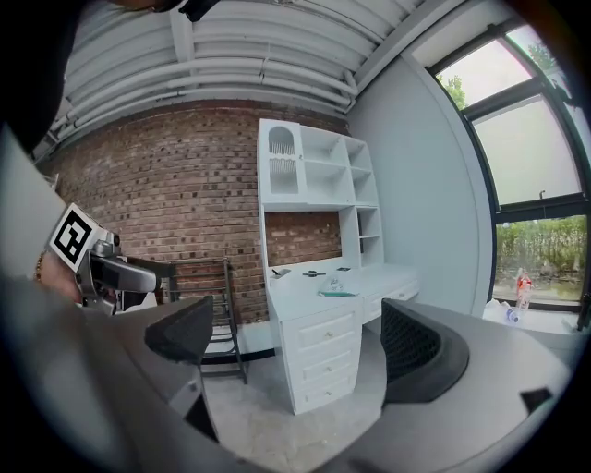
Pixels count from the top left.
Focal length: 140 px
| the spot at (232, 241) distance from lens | 1.040 m |
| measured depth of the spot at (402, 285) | 0.691 m |
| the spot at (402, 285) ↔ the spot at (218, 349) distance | 1.433 m |
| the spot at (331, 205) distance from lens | 1.025 m |
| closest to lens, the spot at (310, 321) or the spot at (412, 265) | the spot at (310, 321) |
